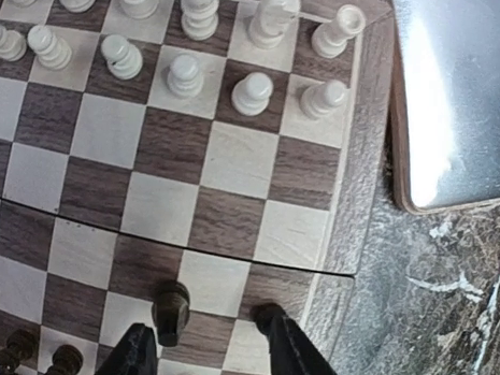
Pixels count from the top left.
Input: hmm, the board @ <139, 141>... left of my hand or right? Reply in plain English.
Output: The board @ <139, 141>? left.
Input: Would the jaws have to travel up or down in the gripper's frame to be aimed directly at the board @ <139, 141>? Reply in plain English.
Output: It's up in the gripper's frame.
